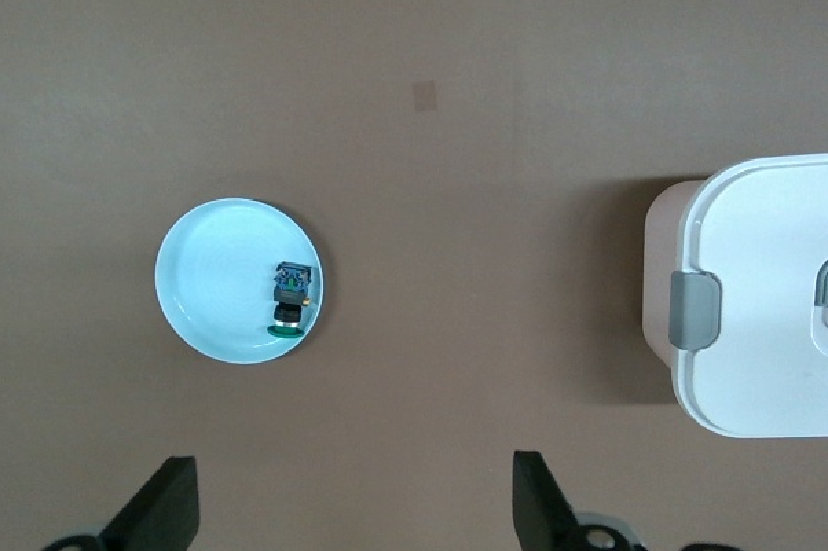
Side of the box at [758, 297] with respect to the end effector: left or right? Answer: Right, that's it.
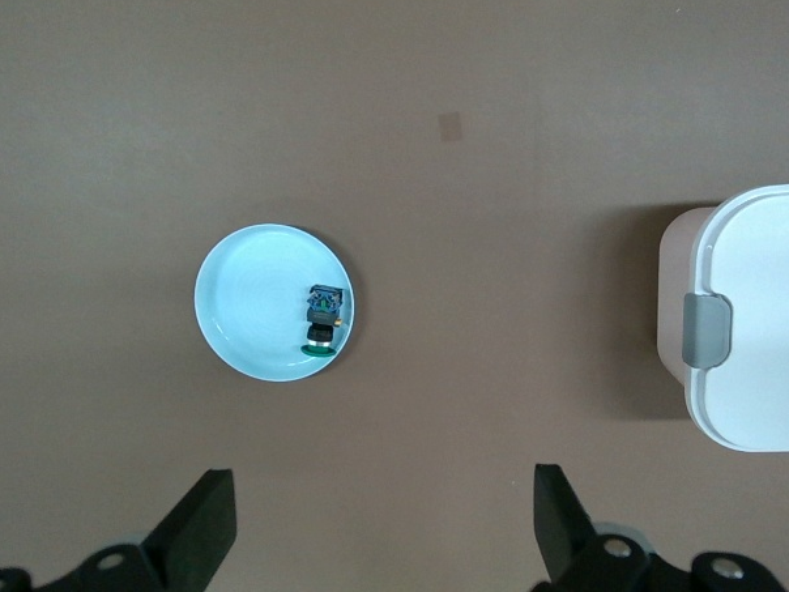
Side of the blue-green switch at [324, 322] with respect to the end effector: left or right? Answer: Left, that's it.
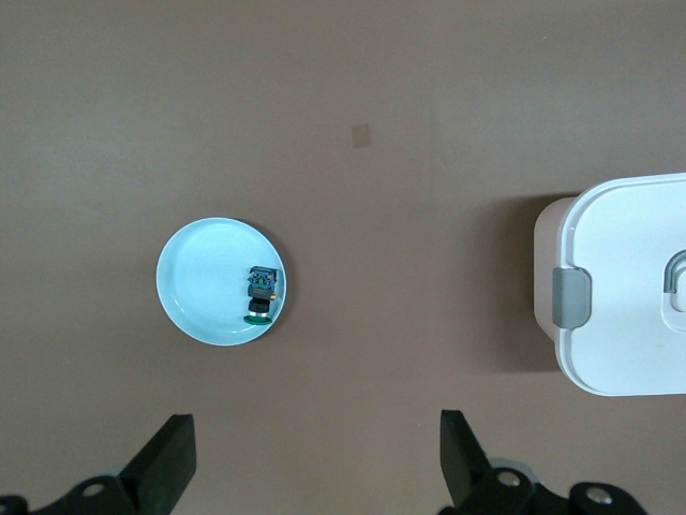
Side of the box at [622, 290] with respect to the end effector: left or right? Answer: Right, that's it.
